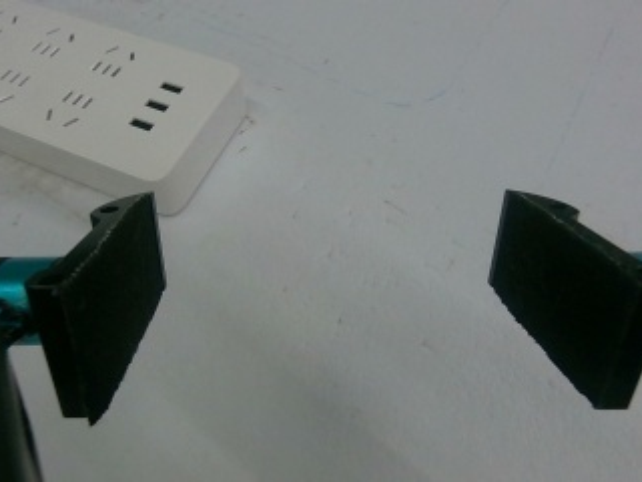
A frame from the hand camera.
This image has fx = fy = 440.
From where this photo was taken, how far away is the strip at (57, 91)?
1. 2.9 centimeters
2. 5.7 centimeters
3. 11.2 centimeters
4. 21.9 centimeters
4
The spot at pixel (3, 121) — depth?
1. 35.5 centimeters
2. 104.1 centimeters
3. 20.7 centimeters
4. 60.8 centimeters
3
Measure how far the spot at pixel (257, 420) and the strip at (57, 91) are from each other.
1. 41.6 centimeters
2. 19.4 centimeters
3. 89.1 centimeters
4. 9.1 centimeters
2
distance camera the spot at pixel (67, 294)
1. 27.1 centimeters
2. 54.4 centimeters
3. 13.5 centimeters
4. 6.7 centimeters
4
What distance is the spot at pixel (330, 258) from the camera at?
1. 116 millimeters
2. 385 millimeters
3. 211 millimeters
3
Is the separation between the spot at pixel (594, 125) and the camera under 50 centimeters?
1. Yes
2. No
1
